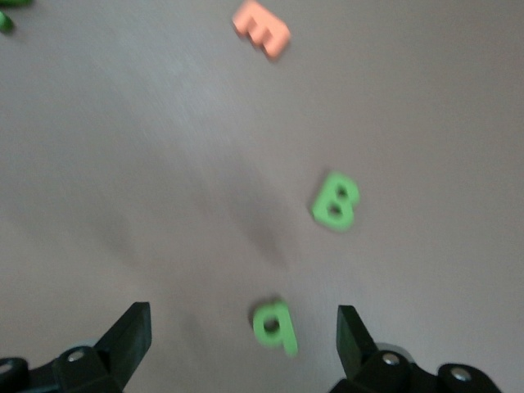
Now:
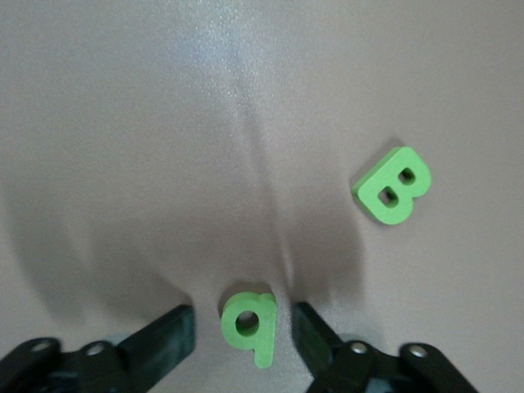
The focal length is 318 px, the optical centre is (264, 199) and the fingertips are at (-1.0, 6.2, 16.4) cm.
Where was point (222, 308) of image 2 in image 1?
[252, 320]
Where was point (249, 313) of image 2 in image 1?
[270, 318]
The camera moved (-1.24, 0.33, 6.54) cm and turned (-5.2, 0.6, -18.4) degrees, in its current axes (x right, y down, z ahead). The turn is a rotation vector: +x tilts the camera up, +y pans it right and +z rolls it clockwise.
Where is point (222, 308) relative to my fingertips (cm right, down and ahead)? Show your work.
Match in image 1: (252, 320)
Lens distortion: small
With the camera's turn undone = (252, 320) rotated by (5.2, -0.6, 18.4) degrees = (217, 278)
Parallax in y = 278 - 308 = -30 px
Pixels from centre = 278 - 199 = 79 px
Depth = (focal length · move down - pixels from centre · move ahead) / parallax = (318 · 0.33 - 79 · 6.54) / (-30) = (104.94 - 516.66) / (-30) = -411.72 / (-30) = 13.7 cm
Right of the camera = (x - centre x) · depth / focal length = (222 - 264) · 13.7 / 318 = -1.8 cm
Down from the camera = (y - centre y) · depth / focal length = (308 - 199) · 13.7 / 318 = 4.7 cm
Offset = (right, down, depth) - fingertips = (-1.8, 4.7, 13.7) - (-1.0, 6.2, 16.4) = (-0.8, -1.5, -2.7) cm
If I closed now, would that point be between the fingertips? maybe
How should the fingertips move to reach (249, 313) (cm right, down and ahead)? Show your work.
Match in image 1: (270, 318)
Lens distortion: small
With the camera's turn undone = (270, 318) rotated by (5.2, -0.6, 18.4) degrees = (234, 282)
Parallax in y = 282 - 313 = -31 px
Pixels from centre = 282 - 199 = 83 px
Depth = (focal length · move down - pixels from centre · move ahead) / parallax = (318 · 0.33 - 83 · 6.54) / (-31) = (104.94 - 542.82) / (-31) = -437.88 / (-31) = 14.1 cm
Right of the camera = (x - centre x) · depth / focal length = (249 - 264) · 14.1 / 318 = -0.7 cm
Down from the camera = (y - centre y) · depth / focal length = (313 - 199) · 14.1 / 318 = 5.1 cm
Offset = (right, down, depth) - fingertips = (-0.7, 5.1, 14.1) - (-1.0, 6.2, 16.4) = (0.3, -1.1, -2.3) cm
If I closed now, would that point be between the fingertips? maybe
